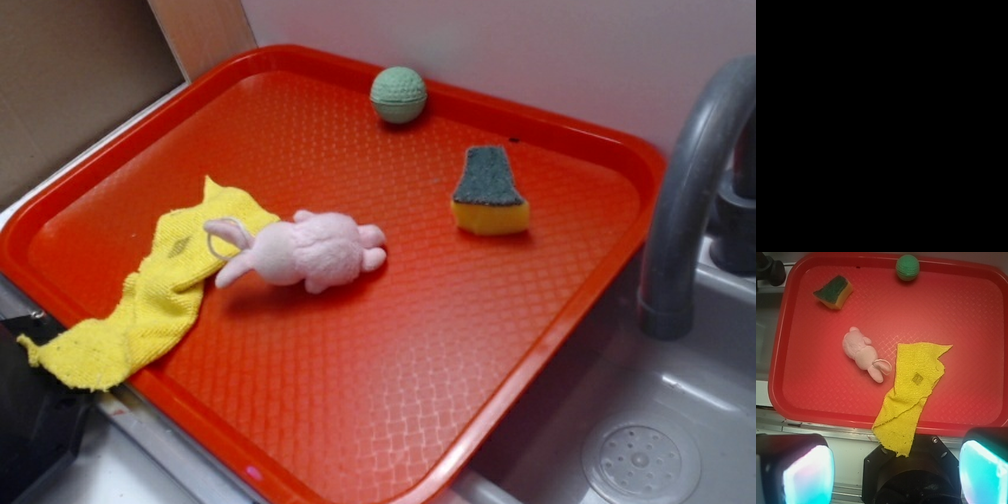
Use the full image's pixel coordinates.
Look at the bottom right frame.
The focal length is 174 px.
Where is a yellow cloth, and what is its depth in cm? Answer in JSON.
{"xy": [912, 388], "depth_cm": 29.2}
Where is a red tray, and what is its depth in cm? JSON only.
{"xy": [977, 320], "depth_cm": 31.1}
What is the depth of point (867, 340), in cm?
28.5
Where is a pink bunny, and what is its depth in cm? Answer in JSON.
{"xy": [862, 352], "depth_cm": 27.5}
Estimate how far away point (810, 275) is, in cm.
31.9
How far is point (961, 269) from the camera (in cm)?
30.9
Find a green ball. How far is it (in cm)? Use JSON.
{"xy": [908, 266], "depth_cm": 29.1}
